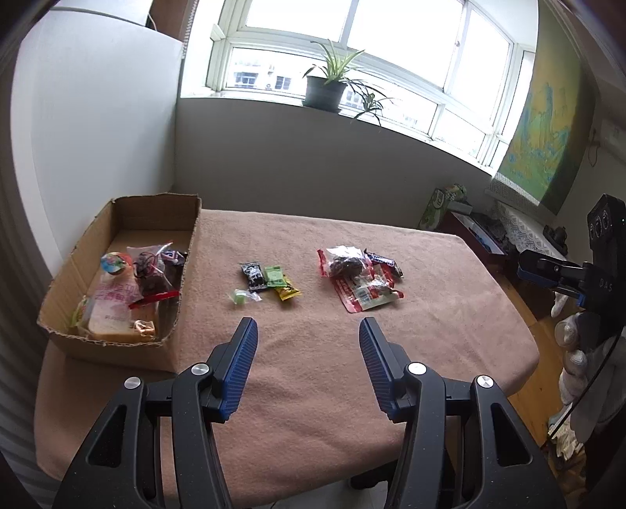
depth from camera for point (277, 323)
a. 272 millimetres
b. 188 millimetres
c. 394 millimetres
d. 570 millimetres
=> a. 272 millimetres
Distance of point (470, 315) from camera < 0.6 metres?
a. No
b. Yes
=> b. Yes
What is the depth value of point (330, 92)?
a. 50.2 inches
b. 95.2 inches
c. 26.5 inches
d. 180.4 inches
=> c. 26.5 inches
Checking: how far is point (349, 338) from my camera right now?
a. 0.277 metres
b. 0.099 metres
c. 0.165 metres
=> a. 0.277 metres
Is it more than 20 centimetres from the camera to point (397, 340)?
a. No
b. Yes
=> b. Yes
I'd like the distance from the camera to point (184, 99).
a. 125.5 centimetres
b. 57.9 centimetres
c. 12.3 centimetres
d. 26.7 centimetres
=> b. 57.9 centimetres
